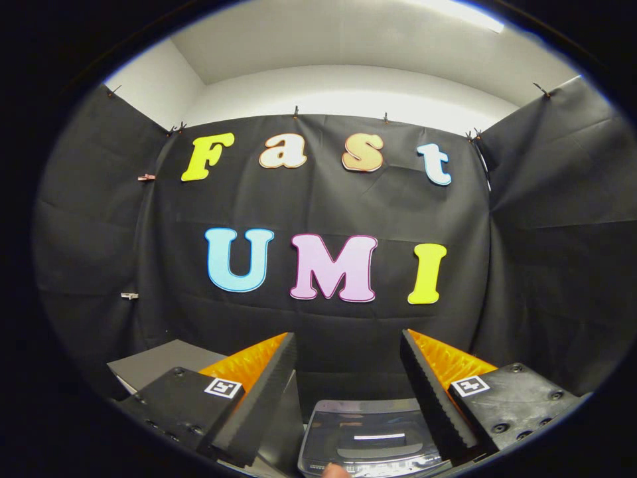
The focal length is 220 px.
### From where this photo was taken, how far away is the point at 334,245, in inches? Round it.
Maybe 35in.

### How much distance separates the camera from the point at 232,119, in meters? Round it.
The depth is 0.99m.

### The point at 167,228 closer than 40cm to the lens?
No

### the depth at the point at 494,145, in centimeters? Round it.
About 81cm from the camera.

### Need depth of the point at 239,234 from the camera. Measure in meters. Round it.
About 0.89m.

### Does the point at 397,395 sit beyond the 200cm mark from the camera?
No

